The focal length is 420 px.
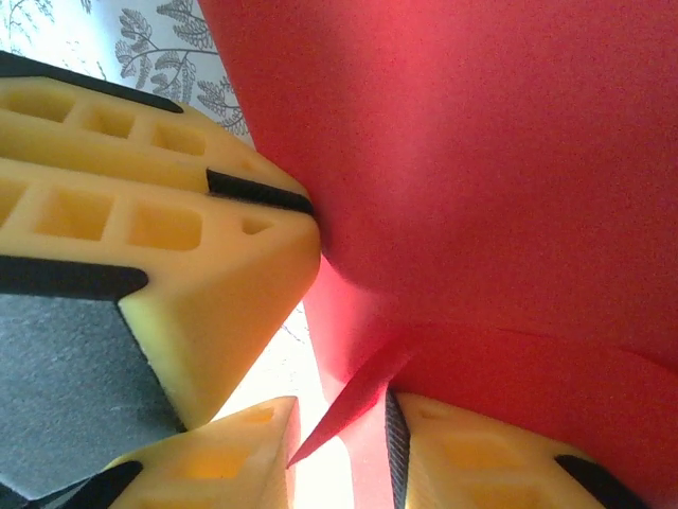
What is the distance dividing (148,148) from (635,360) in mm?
82

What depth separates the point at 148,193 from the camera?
0.212ft

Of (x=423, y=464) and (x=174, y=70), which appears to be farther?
(x=174, y=70)

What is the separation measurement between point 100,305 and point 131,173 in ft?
0.110

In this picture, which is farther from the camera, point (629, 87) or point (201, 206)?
point (201, 206)

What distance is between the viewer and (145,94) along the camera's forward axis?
8.8 cm

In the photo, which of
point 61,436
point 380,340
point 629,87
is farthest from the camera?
point 380,340

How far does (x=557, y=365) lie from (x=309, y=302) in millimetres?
60

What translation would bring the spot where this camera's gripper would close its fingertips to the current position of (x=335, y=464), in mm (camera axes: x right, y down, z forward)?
(-4, 36, 46)

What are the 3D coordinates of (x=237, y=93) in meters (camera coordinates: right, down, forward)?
(-0.023, -0.035, 0.089)

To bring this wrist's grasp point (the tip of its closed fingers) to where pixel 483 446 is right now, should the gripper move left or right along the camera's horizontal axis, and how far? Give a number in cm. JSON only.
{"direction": "right", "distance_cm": 2.3}

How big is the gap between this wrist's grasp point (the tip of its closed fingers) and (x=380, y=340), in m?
0.020

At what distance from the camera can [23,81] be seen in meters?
0.075

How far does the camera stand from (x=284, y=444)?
0.075 m

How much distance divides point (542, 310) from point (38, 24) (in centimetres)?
22.0

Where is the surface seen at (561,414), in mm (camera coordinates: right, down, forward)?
(34, 25, 64)

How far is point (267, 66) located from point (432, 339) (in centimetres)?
6.0

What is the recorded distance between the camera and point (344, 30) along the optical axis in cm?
6.2

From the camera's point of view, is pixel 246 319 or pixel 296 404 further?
pixel 296 404

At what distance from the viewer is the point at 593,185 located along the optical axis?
0.157 feet

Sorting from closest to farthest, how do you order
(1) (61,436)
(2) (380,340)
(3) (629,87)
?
(3) (629,87)
(1) (61,436)
(2) (380,340)

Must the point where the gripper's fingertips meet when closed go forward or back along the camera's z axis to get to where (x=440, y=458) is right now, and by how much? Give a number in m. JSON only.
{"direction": "back", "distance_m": 0.030}

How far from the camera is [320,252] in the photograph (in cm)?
8.3

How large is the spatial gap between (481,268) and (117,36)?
126mm

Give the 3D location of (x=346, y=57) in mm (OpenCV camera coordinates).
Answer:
(1, -31, 64)

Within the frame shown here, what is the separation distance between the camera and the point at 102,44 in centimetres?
13.3

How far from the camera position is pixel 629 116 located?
1.68 inches
